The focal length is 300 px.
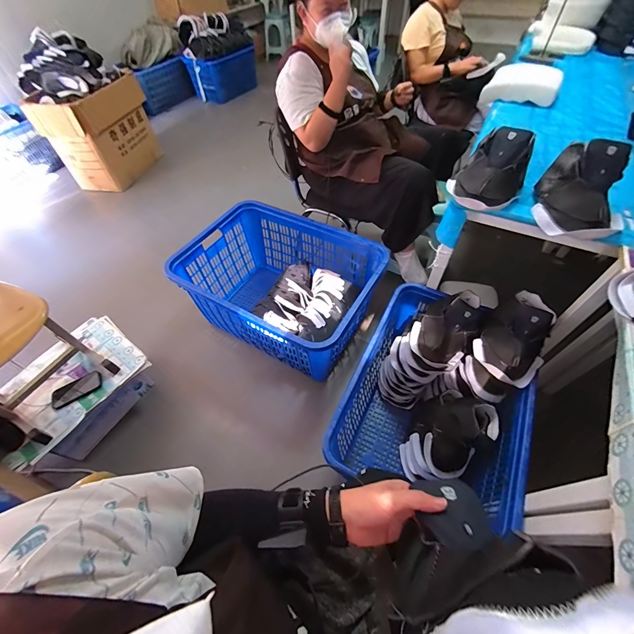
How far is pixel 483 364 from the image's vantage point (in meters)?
0.97

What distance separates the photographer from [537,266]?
1.84 metres

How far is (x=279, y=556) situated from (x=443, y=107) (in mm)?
2249

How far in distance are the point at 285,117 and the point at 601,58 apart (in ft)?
5.77

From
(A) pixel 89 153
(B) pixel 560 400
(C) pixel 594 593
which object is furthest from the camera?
(A) pixel 89 153

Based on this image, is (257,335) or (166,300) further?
(166,300)

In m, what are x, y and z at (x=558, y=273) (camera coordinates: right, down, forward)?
(1.418, -0.254, 1.769)

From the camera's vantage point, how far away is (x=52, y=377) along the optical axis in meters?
1.13

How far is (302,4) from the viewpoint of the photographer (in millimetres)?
1095

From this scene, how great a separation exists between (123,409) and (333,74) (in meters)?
1.54

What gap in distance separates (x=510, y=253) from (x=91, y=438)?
2.43 m

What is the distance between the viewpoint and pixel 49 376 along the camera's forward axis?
112.9 centimetres

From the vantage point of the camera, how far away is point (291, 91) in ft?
3.79

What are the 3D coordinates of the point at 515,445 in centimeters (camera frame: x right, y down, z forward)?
(56.2, 36.6, 85.6)

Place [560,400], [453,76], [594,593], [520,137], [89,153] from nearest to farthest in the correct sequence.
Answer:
[594,593] < [520,137] < [560,400] < [453,76] < [89,153]

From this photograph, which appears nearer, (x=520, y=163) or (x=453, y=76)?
(x=520, y=163)

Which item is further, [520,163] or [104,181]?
[104,181]

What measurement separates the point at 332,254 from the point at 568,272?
139.5 centimetres

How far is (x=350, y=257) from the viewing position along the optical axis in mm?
1413

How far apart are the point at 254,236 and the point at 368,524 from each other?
4.903ft

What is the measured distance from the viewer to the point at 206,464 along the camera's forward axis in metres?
1.21

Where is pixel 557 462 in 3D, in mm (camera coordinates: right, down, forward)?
(902, 544, 1129)

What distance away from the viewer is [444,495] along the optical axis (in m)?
0.39
